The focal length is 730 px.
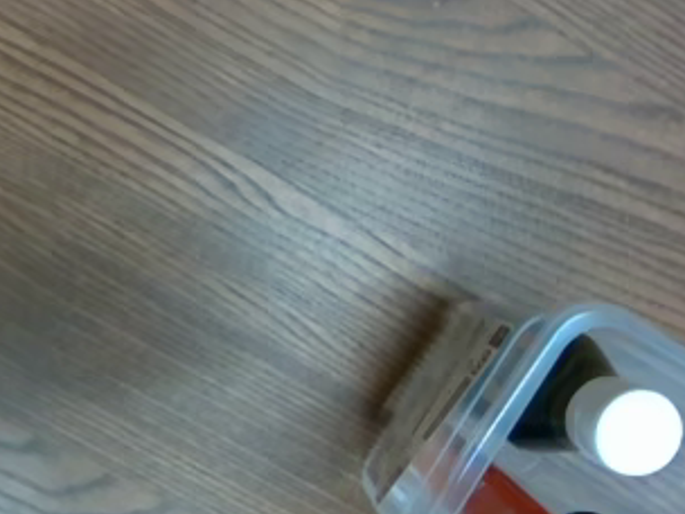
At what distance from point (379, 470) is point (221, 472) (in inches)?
2.91

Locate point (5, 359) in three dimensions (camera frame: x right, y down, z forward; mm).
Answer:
(-154, 47, 314)

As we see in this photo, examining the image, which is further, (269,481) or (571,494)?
(571,494)

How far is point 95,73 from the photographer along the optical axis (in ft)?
1.030

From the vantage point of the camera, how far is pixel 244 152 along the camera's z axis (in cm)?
33.4

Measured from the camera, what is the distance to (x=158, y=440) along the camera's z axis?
33.6cm

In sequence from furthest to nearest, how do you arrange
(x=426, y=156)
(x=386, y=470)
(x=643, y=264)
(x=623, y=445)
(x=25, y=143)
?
1. (x=643, y=264)
2. (x=426, y=156)
3. (x=386, y=470)
4. (x=25, y=143)
5. (x=623, y=445)

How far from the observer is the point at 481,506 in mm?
268

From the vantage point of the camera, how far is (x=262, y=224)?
1.112 feet

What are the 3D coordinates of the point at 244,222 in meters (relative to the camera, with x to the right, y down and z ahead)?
(-0.046, -0.016, 0.337)

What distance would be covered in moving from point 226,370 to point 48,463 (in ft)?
0.312

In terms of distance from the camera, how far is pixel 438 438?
28.9cm

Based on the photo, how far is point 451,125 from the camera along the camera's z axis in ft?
1.172

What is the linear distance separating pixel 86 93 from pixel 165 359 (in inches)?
4.98

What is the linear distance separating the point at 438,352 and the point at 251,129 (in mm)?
137

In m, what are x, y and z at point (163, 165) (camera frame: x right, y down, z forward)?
(-0.081, -0.042, 0.325)

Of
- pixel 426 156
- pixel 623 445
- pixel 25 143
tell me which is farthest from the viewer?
pixel 426 156

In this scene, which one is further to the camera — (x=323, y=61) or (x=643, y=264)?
(x=643, y=264)

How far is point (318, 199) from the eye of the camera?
1.131ft

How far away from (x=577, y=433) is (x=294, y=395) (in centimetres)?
13.2

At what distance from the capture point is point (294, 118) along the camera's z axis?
338 mm

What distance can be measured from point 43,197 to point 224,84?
96 mm
